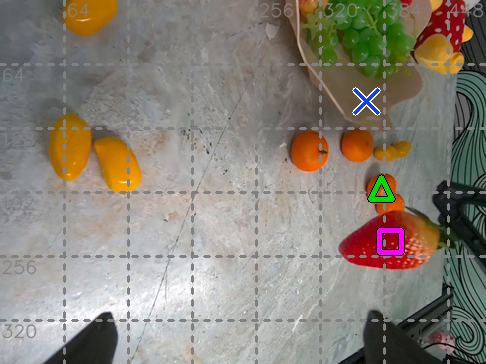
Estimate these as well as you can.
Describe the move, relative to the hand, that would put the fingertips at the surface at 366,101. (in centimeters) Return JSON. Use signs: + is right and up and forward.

{"right_cm": 15.7, "up_cm": 2.0, "forward_cm": 26.0}

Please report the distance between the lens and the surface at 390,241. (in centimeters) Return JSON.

{"answer_cm": 17.1}

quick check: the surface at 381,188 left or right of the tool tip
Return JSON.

{"answer": "right"}

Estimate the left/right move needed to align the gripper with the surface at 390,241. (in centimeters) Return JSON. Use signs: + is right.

{"right_cm": 10.0}

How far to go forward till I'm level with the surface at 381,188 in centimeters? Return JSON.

{"answer_cm": 26.1}

